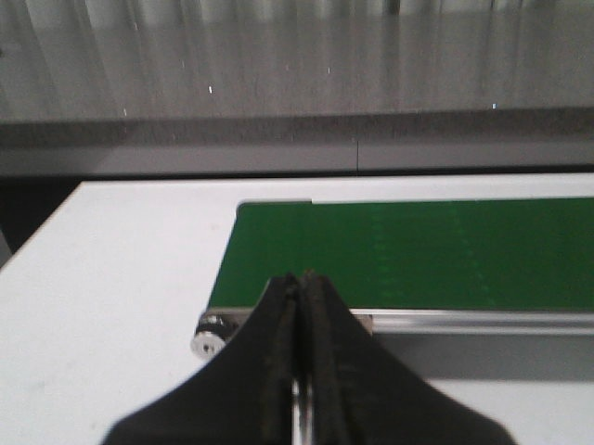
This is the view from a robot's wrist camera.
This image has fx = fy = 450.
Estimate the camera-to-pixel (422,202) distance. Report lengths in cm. Its depth is about 45.9 cm.
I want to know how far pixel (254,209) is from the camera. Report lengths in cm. It's roughly 46.6 cm from the lens.
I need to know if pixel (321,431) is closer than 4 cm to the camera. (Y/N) N
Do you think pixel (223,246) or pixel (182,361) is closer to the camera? Looks like pixel (182,361).
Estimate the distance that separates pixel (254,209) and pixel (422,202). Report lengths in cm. Estimated: 17.0 cm.
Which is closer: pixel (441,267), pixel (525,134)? Should be pixel (441,267).
